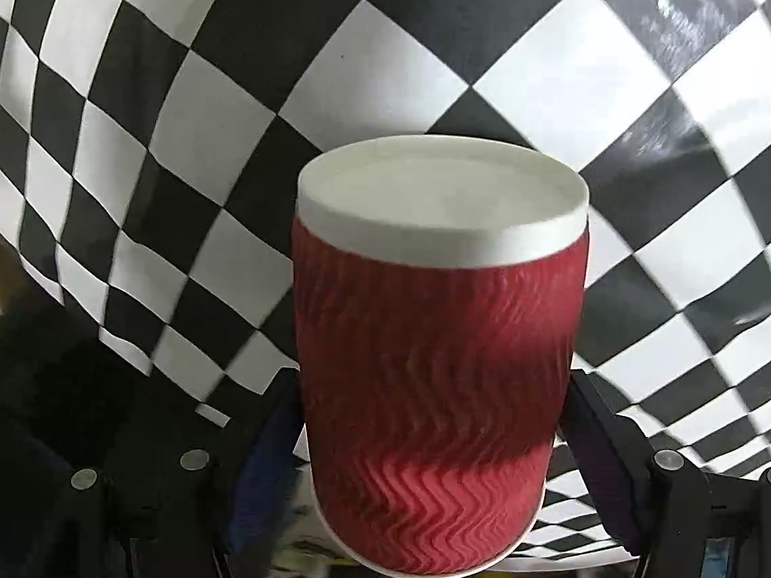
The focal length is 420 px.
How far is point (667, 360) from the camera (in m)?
0.203
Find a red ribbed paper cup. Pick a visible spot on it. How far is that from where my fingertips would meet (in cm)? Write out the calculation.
Where the fingertips would meet: at (436, 381), depth ≈ 12.9 cm
Red ribbed paper cup: at (439, 256), depth ≈ 7.2 cm
Ahead = object depth − fingertip depth = 7.2 − 12.9 = -5.7 cm
Right of the fingertips ≈ 0.0 cm
Down from the fingertips ≈ -3.8 cm
Distance = √(ahead² + right² + down²) = √((-5.7)² + 0.0² + (-3.8)²) = 6.9 cm
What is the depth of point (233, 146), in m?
0.139
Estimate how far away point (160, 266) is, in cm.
17.5
